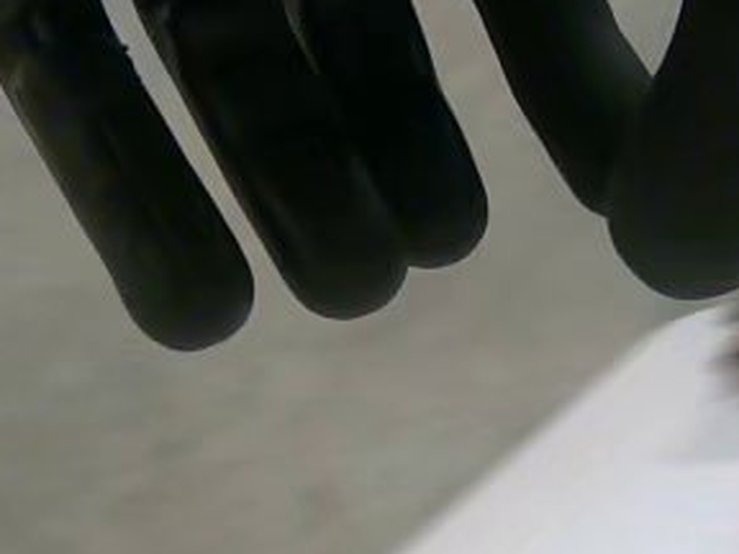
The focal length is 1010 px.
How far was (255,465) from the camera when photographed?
2.408 ft

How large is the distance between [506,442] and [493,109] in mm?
307

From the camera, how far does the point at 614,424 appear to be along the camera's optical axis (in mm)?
790

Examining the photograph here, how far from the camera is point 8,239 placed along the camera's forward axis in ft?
2.226

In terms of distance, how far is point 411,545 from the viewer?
0.786 metres

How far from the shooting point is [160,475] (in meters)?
0.696

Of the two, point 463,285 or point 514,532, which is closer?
point 514,532

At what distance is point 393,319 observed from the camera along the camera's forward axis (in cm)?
82.5

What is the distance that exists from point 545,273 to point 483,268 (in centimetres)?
7.3

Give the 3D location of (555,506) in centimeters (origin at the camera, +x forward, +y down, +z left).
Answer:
(69.6, 16.2, -13.2)

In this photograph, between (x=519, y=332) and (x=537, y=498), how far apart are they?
0.200m

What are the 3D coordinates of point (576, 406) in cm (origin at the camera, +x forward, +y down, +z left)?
(89.4, 11.7, -18.7)

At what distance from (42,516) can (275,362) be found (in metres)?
0.197

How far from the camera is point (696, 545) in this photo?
53.5 cm

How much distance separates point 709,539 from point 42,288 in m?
0.448

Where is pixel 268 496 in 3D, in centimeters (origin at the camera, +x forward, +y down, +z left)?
(73.5, 16.0, 7.3)

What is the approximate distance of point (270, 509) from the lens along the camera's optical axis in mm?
734

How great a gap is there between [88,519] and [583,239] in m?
0.526

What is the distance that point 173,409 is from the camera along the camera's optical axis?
2.335 feet
